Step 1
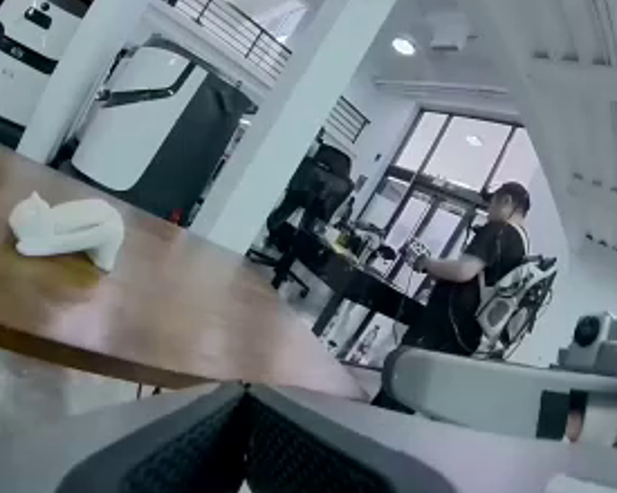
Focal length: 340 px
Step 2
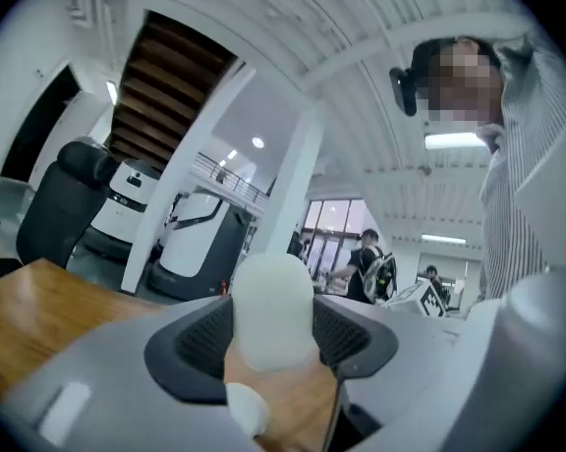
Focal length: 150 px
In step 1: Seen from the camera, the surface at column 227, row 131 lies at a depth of 1.7 m.
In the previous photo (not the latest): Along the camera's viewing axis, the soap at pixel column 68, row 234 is 0.4 m out.
